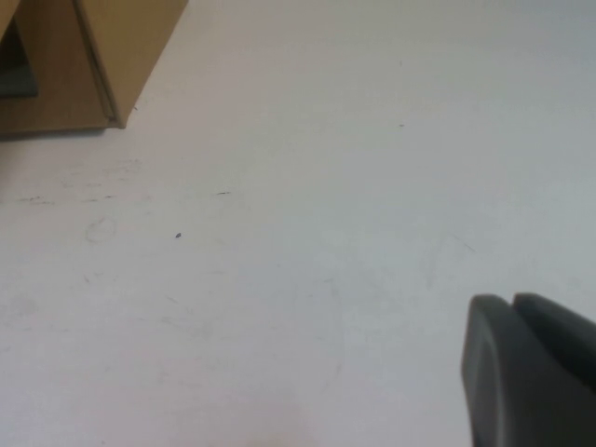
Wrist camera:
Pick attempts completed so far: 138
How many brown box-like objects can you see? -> You can see one, in the top left corner.
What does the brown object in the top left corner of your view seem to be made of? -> Cardboard or wood
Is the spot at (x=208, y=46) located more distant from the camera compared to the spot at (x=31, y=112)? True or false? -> True
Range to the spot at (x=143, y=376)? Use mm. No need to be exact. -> 260
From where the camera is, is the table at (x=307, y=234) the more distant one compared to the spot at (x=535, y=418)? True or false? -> True
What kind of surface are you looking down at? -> A scuffed, whitish flat surface
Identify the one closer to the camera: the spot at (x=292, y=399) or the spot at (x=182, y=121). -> spot at (x=292, y=399)
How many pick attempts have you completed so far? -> I have completed 138 pick attempts so far.
